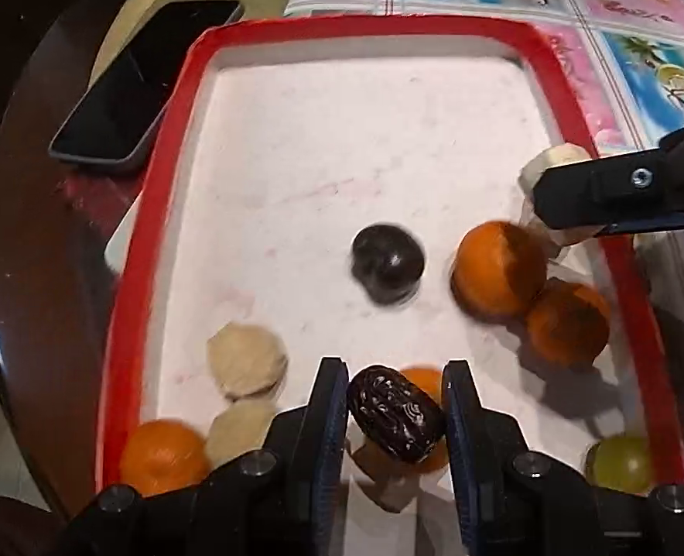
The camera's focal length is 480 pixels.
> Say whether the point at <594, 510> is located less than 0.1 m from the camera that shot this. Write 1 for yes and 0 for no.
1
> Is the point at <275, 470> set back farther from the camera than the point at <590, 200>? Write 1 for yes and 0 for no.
0
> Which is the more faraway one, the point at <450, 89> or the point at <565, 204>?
point at <450, 89>
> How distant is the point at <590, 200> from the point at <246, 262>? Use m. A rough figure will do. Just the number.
0.14
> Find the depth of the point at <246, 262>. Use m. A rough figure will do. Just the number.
0.21
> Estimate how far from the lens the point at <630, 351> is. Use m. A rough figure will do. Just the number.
0.16
